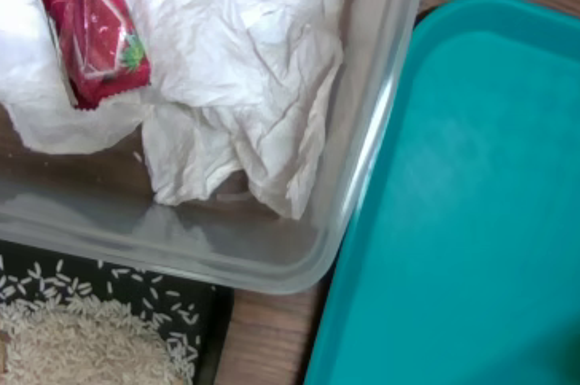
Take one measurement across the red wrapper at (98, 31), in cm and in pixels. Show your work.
Physical span ≈ 3.1 cm
Endpoints: (60, 45), (131, 21)
Span in the image = √((131 − 60)² + (45 − 21)²) = 75 px
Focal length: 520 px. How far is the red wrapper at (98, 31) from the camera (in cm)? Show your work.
Depth = focal length × physical span / span in the image = 520 × 3.1 / 75 = 21.5 cm
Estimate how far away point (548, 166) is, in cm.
28.3
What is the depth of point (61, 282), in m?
0.267
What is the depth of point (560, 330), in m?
0.304
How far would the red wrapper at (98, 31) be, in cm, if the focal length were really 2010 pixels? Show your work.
Depth = focal length × physical span / span in the image = 2010 × 3.1 / 75 = 83.1 cm
